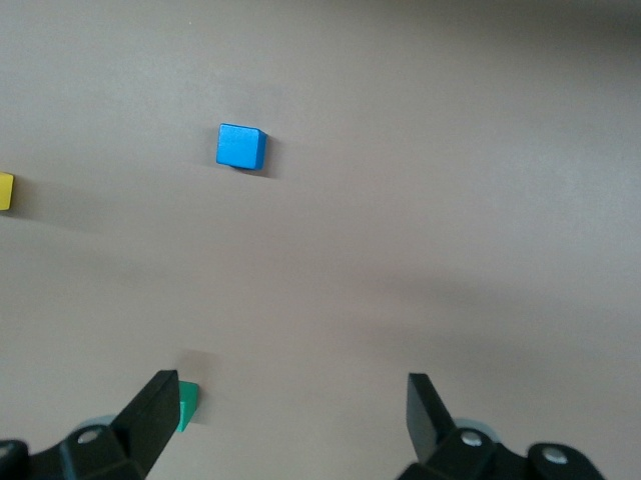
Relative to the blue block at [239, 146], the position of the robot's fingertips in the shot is lower.
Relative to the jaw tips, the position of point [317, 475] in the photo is lower.
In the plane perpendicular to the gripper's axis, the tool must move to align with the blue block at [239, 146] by 0.09 m to the left and 0.14 m up.
